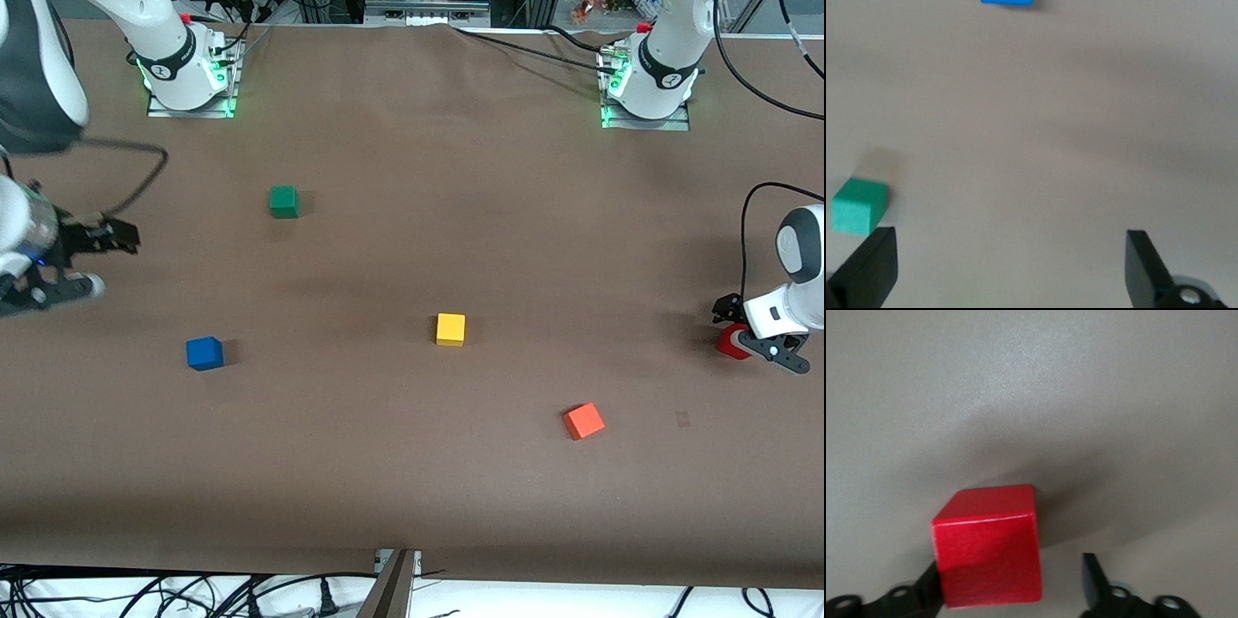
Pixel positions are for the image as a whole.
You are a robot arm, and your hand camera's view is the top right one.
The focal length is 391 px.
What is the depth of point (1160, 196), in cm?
49.8
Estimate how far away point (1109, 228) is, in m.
0.519
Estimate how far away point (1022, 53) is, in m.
0.436
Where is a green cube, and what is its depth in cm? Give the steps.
Location: (860, 206)
Endpoints: (853, 235), (863, 179)
Size in the image = sqrt((863 - 853)^2 + (235 - 179)^2) = 57 px
Actual size: about 6.8 cm
Distance from the camera = focal length * actual size / size in the image = 391 * 6.8 / 57 = 46.6 cm
